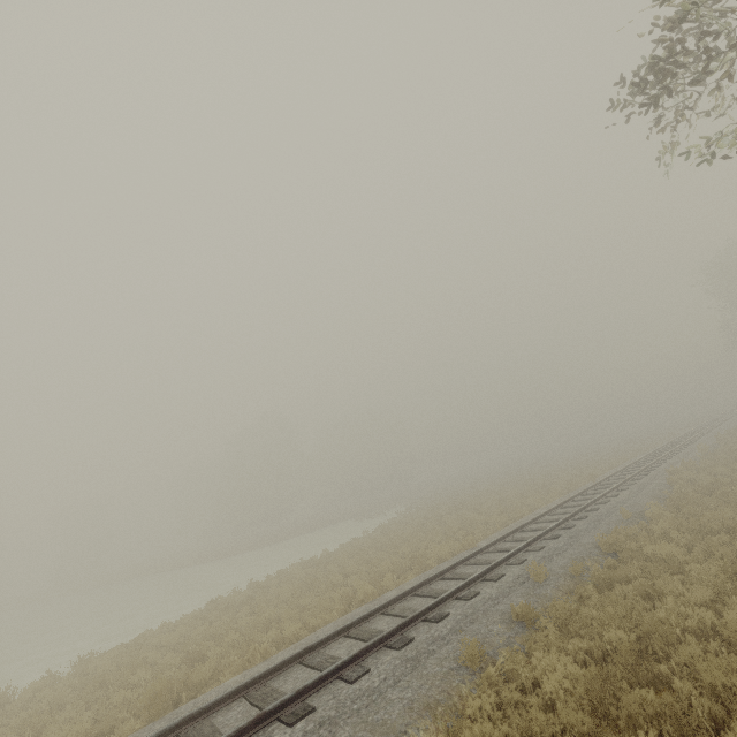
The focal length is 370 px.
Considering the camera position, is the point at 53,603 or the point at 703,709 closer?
the point at 703,709

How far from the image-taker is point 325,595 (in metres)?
13.9

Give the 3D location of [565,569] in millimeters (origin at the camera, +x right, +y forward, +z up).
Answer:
(5297, 9883, -5389)

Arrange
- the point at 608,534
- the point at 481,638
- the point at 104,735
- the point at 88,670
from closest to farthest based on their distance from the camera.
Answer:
the point at 481,638
the point at 104,735
the point at 608,534
the point at 88,670

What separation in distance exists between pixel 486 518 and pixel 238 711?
16.1 metres

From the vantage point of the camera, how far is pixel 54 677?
1302cm

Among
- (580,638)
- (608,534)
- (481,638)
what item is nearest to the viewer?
(580,638)

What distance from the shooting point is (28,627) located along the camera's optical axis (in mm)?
31891

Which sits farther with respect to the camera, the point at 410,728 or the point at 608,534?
the point at 608,534

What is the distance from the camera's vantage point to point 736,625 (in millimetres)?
5680

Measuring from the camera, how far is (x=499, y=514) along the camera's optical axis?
20.0 metres

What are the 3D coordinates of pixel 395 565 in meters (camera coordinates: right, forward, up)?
(1.11, 15.15, -8.12)

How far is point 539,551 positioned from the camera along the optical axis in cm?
1147

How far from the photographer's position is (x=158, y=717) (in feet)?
25.5

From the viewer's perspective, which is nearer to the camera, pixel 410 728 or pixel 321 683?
pixel 410 728

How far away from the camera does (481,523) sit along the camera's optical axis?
20547 mm
